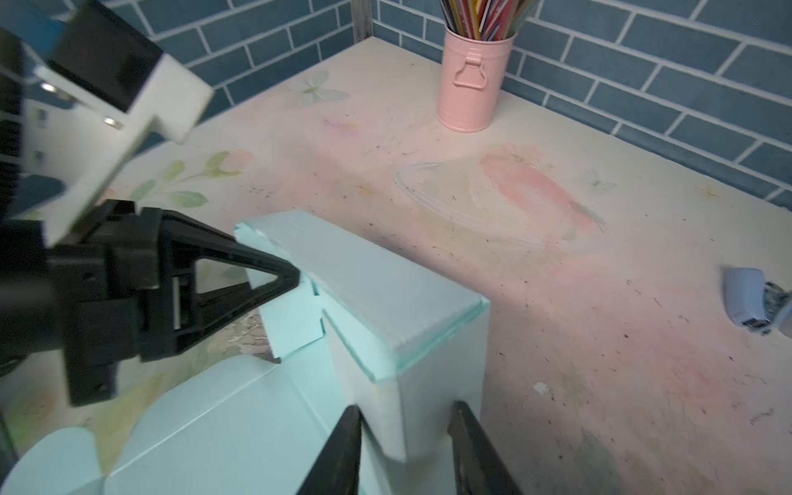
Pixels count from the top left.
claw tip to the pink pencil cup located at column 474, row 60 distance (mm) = 402
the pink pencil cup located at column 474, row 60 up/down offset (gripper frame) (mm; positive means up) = 139
